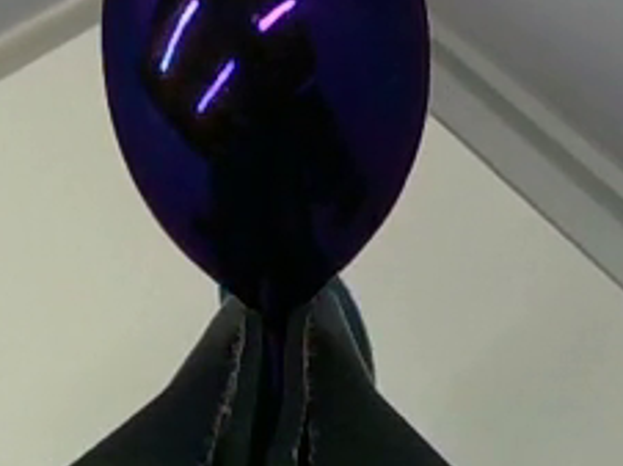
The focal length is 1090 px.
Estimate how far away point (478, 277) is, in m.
0.408
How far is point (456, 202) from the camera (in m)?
0.430
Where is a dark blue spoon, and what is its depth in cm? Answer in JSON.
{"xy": [263, 78], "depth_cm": 12.2}
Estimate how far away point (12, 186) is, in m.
0.467
